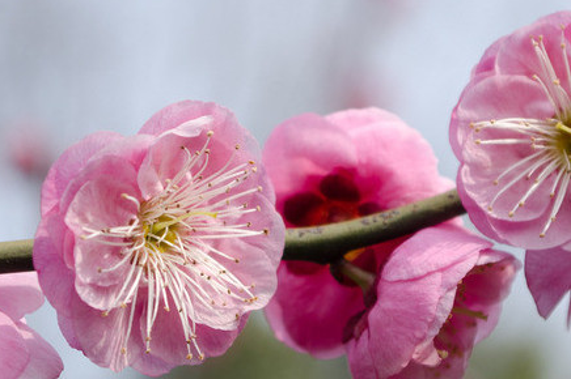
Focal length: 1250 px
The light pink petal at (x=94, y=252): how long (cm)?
In the real world, the longest dimension of the light pink petal at (x=94, y=252) is about 1.3cm.
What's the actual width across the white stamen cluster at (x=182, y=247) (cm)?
The white stamen cluster at (x=182, y=247) is roughly 1.9cm across.
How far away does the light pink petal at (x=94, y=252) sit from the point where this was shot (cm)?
The camera depth at the light pink petal at (x=94, y=252) is 12.3cm.
